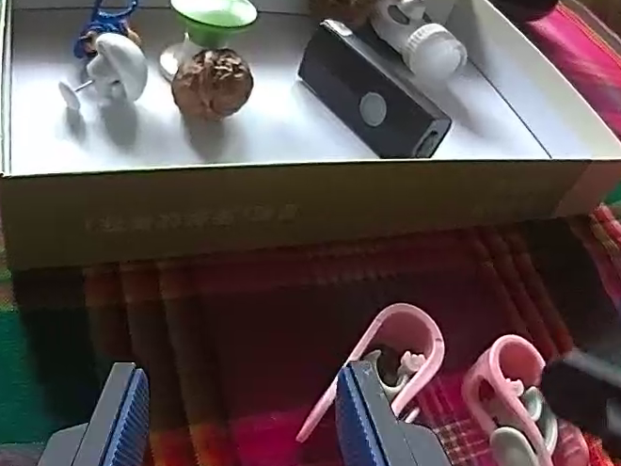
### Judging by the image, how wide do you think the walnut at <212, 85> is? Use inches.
Roughly 1.1 in.

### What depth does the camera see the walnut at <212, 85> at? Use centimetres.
19.0 cm, roughly.

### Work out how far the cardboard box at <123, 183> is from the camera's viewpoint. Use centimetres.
It's about 13.5 cm away.

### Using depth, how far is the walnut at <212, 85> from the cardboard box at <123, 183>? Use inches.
2.7 in or so.

